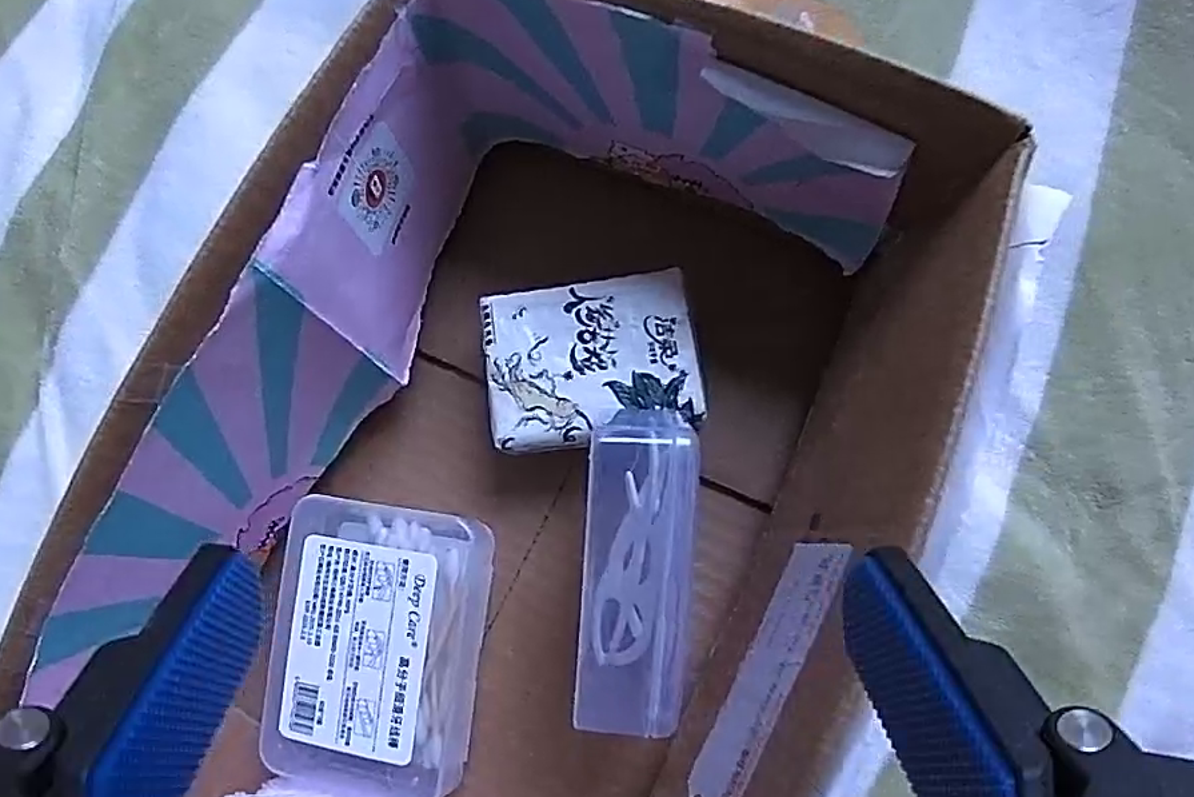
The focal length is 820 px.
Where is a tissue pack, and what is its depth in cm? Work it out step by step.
Pixel: (592, 363)
Opposite edges: (485, 378), (695, 348)
Span in the image = √((695 − 485)² + (378 − 348)²) = 212 px
Actual span ≈ 6.2 cm
Distance from the camera = focal length × actual span / span in the image = 820 × 6.2 / 212 = 24.0 cm
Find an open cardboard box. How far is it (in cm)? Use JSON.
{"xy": [946, 282], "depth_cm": 17.4}
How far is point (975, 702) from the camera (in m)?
0.073
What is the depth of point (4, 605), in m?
0.263
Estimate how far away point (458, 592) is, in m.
0.218
